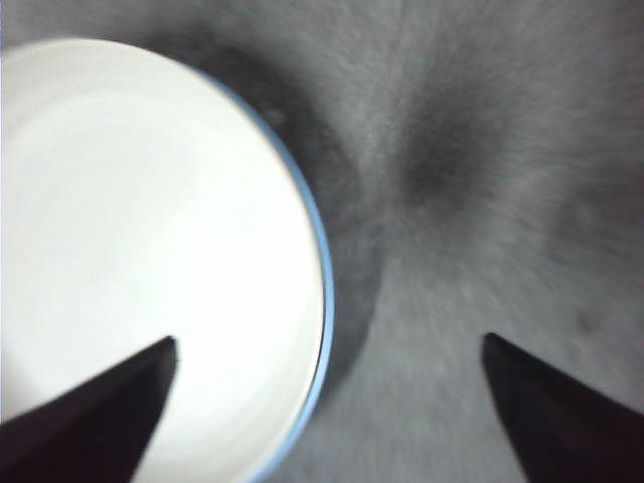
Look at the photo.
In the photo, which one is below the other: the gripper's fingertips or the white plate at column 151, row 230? The gripper's fingertips.
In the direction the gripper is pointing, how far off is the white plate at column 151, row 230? Approximately 8.3 centimeters.
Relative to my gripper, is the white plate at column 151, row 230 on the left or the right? Left.
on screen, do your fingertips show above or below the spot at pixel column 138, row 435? Above.
